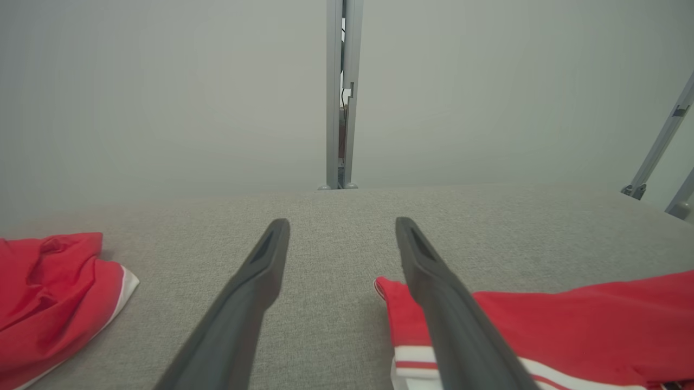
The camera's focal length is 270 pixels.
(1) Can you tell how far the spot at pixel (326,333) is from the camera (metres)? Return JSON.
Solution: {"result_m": 0.197}
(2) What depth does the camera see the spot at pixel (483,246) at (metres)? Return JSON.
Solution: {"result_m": 0.295}
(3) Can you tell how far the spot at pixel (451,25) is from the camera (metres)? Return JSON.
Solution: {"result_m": 0.570}
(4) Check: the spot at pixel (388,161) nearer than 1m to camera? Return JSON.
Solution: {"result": true}
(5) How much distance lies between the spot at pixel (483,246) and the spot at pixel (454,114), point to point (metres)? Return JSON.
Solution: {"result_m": 0.481}
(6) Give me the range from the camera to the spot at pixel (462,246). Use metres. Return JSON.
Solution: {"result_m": 0.293}
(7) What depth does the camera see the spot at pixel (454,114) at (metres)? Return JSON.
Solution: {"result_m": 0.669}
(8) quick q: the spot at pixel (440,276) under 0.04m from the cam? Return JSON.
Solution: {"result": false}
